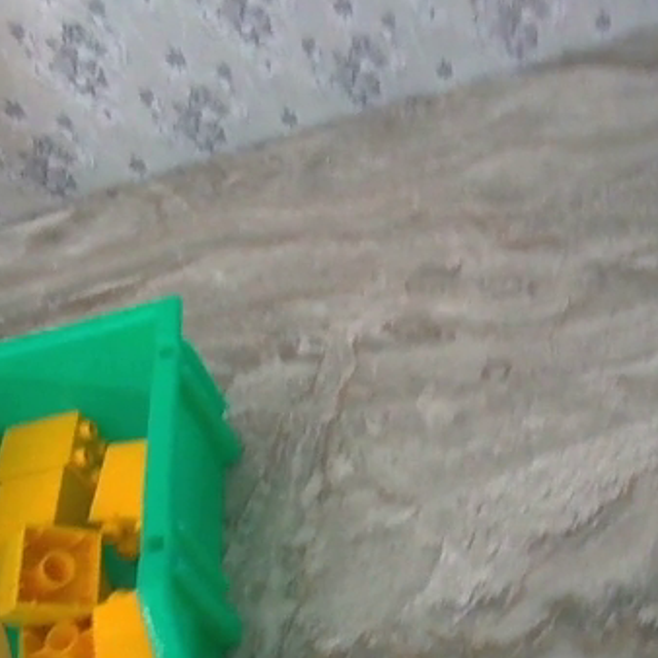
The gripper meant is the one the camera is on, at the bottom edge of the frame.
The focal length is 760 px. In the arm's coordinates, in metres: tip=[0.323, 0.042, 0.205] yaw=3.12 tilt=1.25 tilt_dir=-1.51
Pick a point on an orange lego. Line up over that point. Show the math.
Orange lego: at (47, 571)
Going straight down, the gripper lands: below the image
Error right in the image ≈ -0.165 m
Error up in the image ≈ 0.106 m
Image right, in the arm's axes = (cos(yaw), sin(yaw)) = (cos(3.12), sin(3.12)) = (-1.000, 0.022)
Image up, in the arm's axes = (-sin(yaw), cos(yaw)) = (-0.022, -1.000)
Move = error right × image right + error up × image up = -0.165 × (-1.000, 0.022) + 0.106 × (-0.022, -1.000) = (0.163, -0.110) m
Target = tip + move = (0.323, 0.042) + (0.163, -0.110) = (0.486, -0.068) m
Distance to move = √(0.163² + (-0.110)²) = 0.197 m
Lined up to begin with (within 0.02 m)? 0.197 ≥ 0.02, so no
